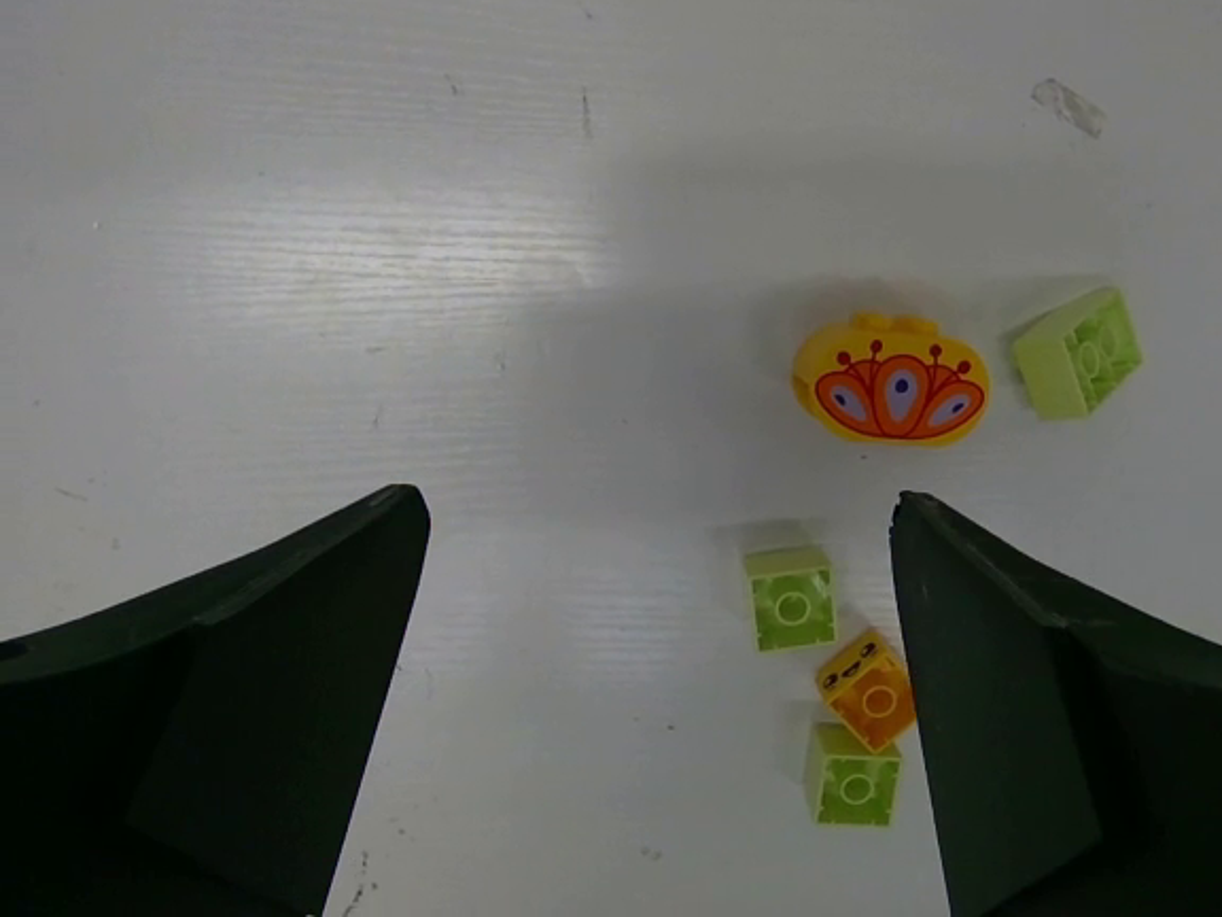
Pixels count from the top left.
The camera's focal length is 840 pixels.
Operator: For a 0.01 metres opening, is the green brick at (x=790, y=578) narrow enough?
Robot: no
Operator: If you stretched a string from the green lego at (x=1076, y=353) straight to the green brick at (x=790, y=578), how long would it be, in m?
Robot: 0.129
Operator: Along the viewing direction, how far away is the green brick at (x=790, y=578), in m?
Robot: 0.307
